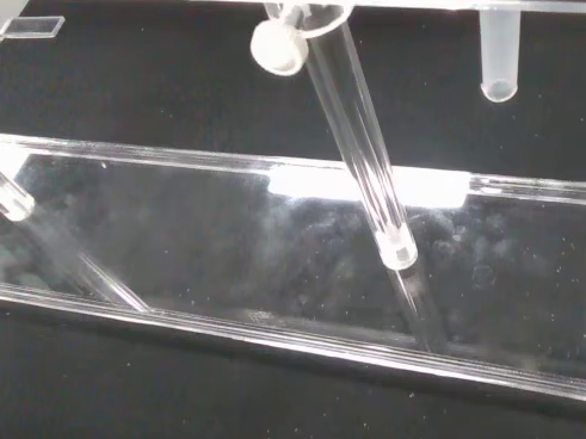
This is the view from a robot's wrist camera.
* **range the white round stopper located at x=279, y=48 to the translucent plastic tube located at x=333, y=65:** 3.3 cm
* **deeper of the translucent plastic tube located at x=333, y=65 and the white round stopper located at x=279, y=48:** The translucent plastic tube
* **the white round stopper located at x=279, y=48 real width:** 1.4 cm
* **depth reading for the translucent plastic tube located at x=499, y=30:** 19.1 cm
